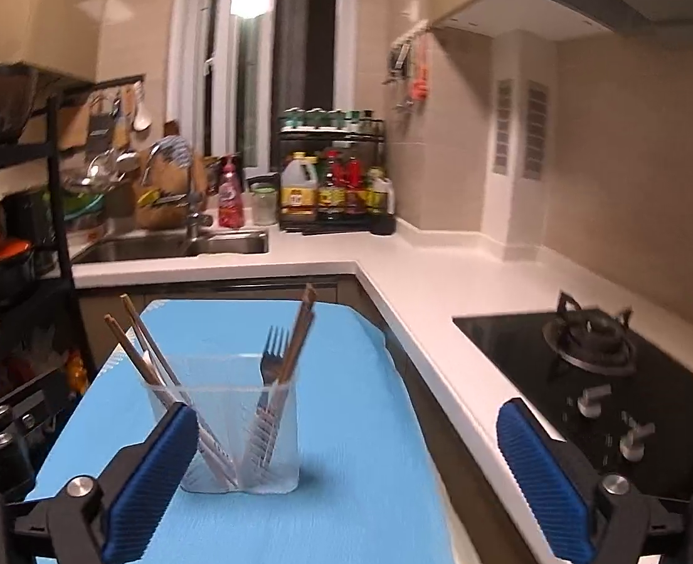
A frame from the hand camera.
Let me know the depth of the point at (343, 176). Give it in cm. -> About 139.3cm.
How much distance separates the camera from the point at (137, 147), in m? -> About 1.313m from the camera.
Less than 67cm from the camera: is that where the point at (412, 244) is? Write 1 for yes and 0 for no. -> 0
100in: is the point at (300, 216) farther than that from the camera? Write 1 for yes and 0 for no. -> 0
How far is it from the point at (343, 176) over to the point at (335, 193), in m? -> About 0.072m, straight-line.
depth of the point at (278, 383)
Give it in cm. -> Maybe 34.0cm.
